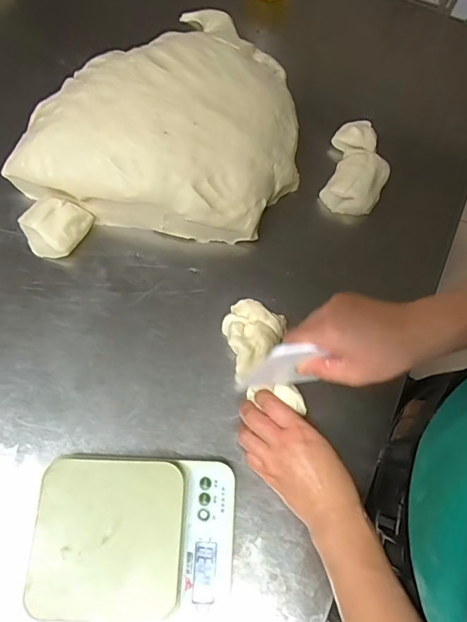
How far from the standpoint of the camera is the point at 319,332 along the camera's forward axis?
0.36 meters

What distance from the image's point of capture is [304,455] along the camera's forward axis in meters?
0.42

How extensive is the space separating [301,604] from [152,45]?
27.05 inches

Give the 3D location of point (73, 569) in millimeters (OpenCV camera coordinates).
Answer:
(-149, 240, 404)

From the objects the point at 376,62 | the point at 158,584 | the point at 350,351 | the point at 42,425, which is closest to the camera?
the point at 350,351

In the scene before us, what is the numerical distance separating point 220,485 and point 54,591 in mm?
177

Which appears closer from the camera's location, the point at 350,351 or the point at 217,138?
the point at 350,351

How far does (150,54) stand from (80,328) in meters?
0.37

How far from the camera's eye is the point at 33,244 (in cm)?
55.8

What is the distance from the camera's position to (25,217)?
1.800 ft

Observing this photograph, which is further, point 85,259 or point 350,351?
point 85,259

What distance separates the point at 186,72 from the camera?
22.16 inches

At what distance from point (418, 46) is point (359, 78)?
0.408 ft

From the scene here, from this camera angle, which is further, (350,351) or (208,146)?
(208,146)

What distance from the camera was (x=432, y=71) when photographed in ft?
2.76

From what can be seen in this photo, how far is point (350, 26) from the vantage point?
818 mm

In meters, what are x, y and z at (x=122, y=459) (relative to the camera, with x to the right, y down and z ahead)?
(-0.118, 0.157, 0.464)

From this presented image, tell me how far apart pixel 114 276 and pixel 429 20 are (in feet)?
2.27

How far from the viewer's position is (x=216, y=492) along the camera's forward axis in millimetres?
452

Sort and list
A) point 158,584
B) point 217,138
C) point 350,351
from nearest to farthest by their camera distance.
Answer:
1. point 350,351
2. point 158,584
3. point 217,138

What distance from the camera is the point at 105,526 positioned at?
42.4 cm

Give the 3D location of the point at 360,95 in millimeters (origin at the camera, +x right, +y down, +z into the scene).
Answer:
(266, -450, 927)

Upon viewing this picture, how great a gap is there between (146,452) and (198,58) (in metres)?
0.50
